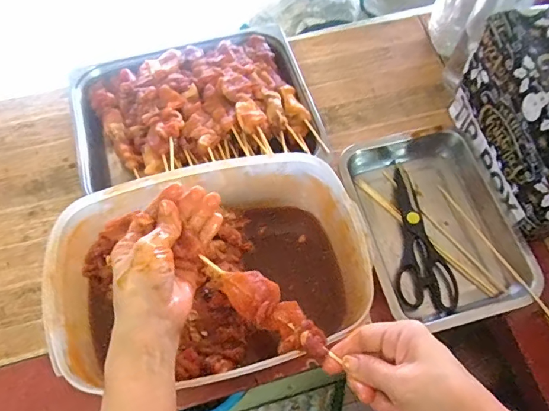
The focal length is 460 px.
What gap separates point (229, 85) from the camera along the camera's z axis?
23.88 inches

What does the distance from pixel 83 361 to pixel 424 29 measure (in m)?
0.685

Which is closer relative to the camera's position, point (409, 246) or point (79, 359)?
point (79, 359)

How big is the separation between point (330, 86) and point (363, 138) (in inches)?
4.55

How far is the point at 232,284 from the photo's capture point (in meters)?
0.401

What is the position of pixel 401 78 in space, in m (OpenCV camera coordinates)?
(0.199, -0.199, 0.709)

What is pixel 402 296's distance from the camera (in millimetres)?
552

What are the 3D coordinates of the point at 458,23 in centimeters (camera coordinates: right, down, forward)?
(26.8, -26.4, 65.8)

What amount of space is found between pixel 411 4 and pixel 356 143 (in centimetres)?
72.5

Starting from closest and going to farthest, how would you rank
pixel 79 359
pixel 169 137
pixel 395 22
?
pixel 79 359 < pixel 169 137 < pixel 395 22

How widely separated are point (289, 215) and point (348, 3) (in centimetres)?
75.5

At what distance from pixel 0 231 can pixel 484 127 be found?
25.34 inches

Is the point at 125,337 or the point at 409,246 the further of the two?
the point at 409,246

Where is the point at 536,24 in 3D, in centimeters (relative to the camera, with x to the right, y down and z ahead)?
(30.6, -21.1, 52.5)

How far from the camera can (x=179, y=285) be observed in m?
0.391

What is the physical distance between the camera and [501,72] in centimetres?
53.6

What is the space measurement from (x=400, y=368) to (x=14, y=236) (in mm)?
509

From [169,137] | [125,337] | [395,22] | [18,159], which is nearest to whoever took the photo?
[125,337]

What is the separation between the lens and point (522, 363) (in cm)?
53.2

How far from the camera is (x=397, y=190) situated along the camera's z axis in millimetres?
619

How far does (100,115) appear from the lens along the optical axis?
0.649m

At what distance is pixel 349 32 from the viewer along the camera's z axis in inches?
29.40

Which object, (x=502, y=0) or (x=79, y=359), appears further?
(x=502, y=0)
